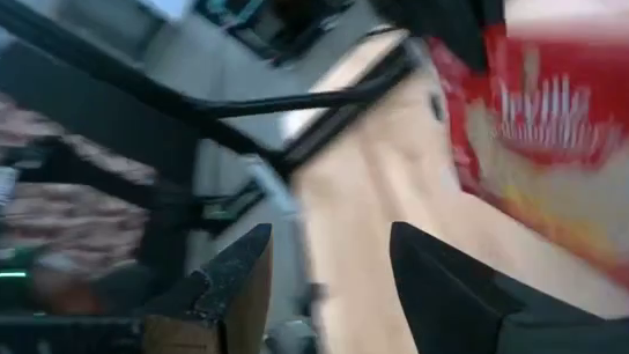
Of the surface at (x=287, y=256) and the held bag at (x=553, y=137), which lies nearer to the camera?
The held bag at (x=553, y=137), I think.
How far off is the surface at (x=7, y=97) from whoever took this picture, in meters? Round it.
It's 2.23m away.
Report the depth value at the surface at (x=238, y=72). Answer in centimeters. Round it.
The camera is 357cm from the surface at (x=238, y=72).
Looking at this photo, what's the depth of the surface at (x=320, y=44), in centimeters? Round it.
260cm, roughly.
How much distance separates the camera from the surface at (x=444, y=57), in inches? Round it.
8in.
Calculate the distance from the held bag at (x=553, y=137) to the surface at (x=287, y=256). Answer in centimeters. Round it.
I get 56cm.
